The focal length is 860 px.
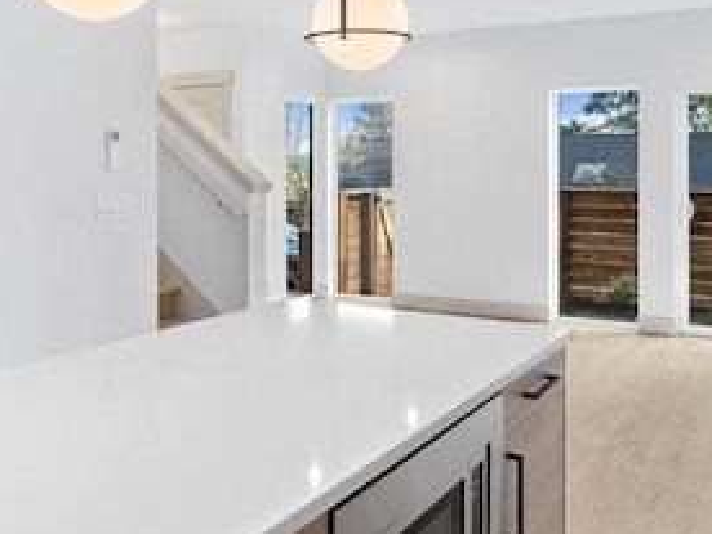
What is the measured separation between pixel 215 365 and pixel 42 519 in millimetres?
844

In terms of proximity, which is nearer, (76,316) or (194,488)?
(194,488)

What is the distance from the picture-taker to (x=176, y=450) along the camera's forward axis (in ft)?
4.57

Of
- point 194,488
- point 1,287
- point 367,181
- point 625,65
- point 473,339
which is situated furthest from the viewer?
point 367,181

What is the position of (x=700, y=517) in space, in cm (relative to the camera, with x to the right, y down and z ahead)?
(129, 93, 348)

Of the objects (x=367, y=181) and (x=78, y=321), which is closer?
(x=78, y=321)

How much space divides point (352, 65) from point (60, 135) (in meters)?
1.79

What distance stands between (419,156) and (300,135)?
1111 mm

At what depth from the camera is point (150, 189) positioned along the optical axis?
3.92m

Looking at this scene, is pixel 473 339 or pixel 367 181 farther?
pixel 367 181

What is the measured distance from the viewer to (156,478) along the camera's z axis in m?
1.27

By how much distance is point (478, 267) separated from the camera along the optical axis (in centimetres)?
754

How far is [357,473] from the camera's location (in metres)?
1.34

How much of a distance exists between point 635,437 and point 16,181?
10.4 feet

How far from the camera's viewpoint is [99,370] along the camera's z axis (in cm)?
189

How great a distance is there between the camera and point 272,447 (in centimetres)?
141

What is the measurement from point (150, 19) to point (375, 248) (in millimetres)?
4657

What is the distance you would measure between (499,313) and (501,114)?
169cm

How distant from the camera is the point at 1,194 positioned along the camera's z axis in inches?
127

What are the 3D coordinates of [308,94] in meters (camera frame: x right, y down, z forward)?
(-0.45, -1.59, 7.69)

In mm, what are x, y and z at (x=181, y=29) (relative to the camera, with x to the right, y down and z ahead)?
(-1474, -2002, 6959)

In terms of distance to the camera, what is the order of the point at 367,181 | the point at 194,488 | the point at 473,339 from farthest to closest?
the point at 367,181, the point at 473,339, the point at 194,488

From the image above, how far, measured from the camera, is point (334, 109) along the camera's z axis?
8.07m
